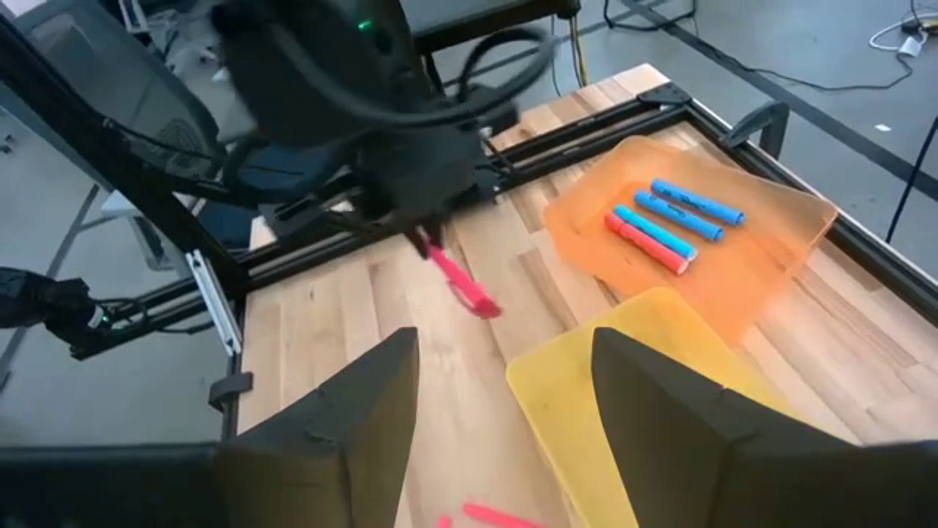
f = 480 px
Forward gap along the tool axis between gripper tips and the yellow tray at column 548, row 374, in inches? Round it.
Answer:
Roughly 13 in.
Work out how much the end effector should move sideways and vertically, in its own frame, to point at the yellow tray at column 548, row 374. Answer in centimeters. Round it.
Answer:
It's 8 cm to the right and 22 cm down in the gripper's frame.
